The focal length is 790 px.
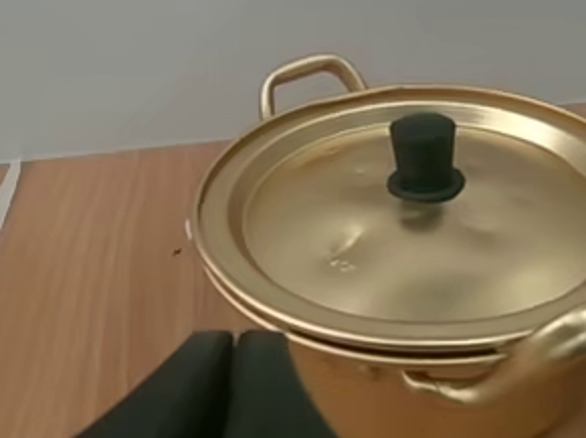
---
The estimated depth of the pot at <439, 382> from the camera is 9.1 inches.
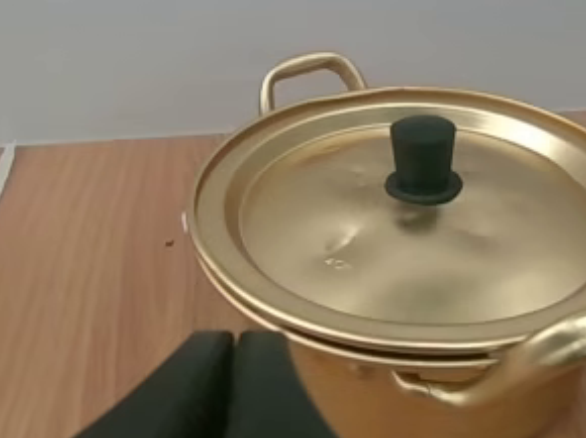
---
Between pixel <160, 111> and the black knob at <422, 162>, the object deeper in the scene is pixel <160, 111>.
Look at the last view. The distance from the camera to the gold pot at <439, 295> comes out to 9.7 inches.
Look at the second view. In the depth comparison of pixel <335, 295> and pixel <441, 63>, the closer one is pixel <335, 295>.
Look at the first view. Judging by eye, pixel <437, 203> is 10.8 inches from the camera.
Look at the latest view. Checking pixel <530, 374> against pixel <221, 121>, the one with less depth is pixel <530, 374>.
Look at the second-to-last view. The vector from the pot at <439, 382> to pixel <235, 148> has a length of 5.4 inches.
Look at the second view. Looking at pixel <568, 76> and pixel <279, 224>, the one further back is pixel <568, 76>.
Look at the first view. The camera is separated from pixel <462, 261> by 10.1 inches.
